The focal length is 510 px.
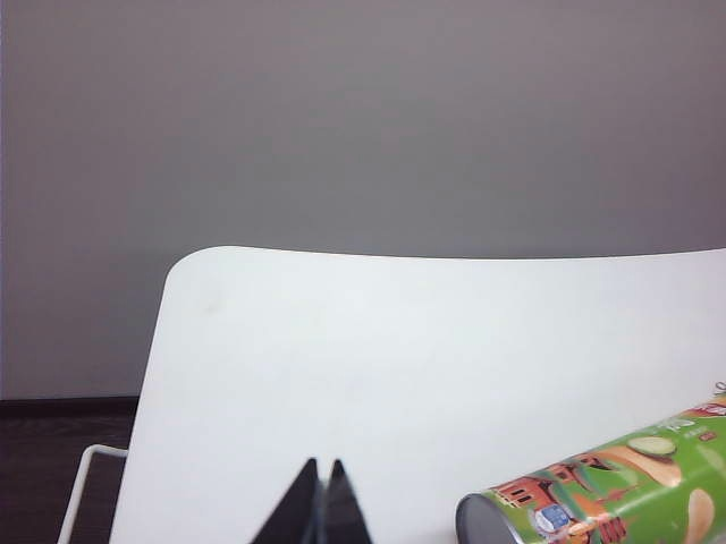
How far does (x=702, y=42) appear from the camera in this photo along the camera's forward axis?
0.757 meters

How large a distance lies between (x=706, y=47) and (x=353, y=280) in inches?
26.96

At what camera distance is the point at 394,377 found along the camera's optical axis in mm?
375

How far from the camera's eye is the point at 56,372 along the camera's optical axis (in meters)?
1.001

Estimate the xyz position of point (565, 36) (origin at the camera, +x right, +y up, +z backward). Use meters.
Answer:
(0.269, 0.330, -0.721)

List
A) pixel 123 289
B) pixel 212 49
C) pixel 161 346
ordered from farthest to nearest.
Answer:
pixel 123 289, pixel 212 49, pixel 161 346

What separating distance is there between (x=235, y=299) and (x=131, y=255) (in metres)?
0.524

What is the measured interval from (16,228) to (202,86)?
14.98 inches

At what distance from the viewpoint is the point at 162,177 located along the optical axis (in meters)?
0.774

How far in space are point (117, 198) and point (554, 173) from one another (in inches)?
27.64

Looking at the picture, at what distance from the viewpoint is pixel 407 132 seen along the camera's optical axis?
0.782 meters

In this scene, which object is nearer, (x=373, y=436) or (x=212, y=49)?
(x=373, y=436)

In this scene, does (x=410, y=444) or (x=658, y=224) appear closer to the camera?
(x=410, y=444)

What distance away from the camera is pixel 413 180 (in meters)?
0.840

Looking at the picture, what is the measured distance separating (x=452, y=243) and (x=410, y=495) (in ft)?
2.218

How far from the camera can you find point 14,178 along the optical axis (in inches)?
29.20

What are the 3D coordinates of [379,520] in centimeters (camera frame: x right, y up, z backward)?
(0.4, -13.9, -29.1)

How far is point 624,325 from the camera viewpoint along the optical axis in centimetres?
45.3

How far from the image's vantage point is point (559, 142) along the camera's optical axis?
833 millimetres

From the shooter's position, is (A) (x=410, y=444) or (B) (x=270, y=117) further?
(B) (x=270, y=117)

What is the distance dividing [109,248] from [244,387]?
608 millimetres

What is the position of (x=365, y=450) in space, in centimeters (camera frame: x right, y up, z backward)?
(-0.4, -11.2, -32.6)

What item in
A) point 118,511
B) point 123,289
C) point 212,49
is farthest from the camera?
point 123,289
